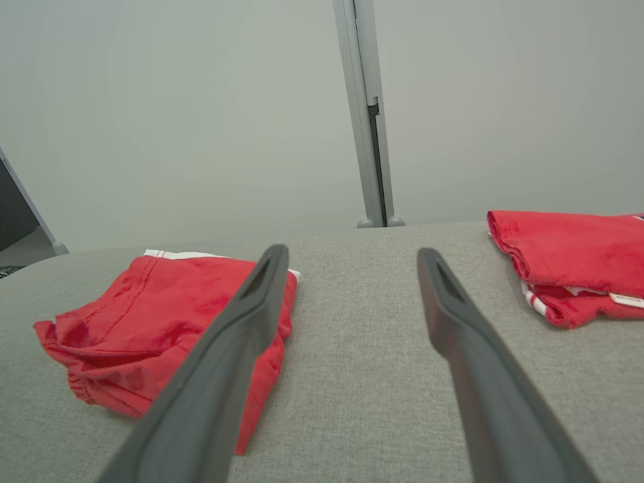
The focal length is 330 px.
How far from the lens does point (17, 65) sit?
801 mm

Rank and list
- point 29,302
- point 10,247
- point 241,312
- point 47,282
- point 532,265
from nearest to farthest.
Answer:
point 241,312 → point 532,265 → point 29,302 → point 47,282 → point 10,247

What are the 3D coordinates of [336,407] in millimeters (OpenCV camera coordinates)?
(10, 109, 217)

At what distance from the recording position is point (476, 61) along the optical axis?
55.2cm

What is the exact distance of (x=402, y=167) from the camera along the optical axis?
0.682m

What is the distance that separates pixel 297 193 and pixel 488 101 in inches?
17.35

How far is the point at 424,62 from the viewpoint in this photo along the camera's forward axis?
576 mm

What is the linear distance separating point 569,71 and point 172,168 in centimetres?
85.4

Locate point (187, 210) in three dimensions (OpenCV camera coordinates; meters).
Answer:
(-0.342, -0.081, 0.882)

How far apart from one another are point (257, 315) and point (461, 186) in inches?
26.52

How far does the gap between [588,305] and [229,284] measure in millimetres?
281

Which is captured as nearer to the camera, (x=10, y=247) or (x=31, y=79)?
(x=31, y=79)

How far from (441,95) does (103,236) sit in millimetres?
981

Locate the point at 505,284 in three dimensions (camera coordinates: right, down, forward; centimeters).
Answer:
(16.6, 3.9, 28.3)

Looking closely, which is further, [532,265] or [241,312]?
[532,265]

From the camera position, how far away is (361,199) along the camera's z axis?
741 millimetres

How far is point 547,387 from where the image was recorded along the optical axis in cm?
19.3

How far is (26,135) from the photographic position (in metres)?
0.898

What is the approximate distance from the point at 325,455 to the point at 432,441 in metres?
0.063

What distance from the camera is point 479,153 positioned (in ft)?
2.051

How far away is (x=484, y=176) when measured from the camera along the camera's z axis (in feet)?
2.116

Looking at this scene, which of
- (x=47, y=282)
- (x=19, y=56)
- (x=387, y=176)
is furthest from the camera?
(x=19, y=56)

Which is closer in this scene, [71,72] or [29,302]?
[29,302]
